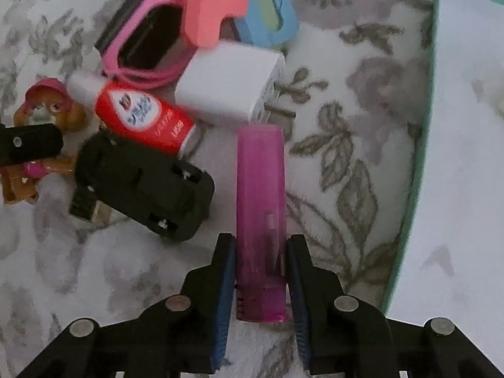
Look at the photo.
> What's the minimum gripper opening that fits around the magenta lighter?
0.7 inches.
